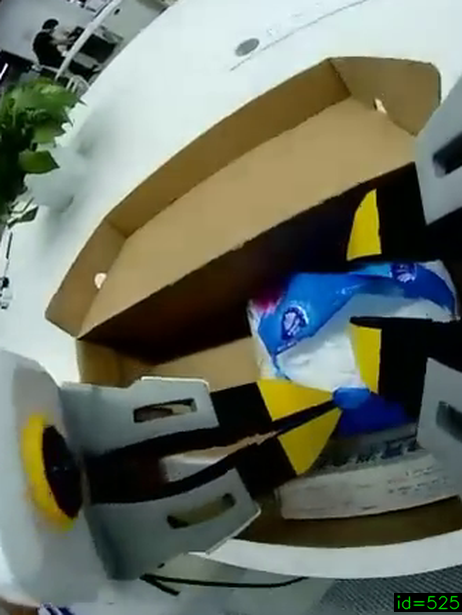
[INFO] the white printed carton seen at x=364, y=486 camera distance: 11.3 cm
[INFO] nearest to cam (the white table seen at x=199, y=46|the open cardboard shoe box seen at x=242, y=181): the open cardboard shoe box
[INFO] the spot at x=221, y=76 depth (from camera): 29.7 cm
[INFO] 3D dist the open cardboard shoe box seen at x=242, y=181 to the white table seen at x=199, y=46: 38.1 cm
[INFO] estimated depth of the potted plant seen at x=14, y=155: 34.8 cm
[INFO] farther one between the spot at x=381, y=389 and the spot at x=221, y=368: the spot at x=221, y=368
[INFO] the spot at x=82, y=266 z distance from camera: 27.6 cm
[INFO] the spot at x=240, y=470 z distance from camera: 10.3 cm
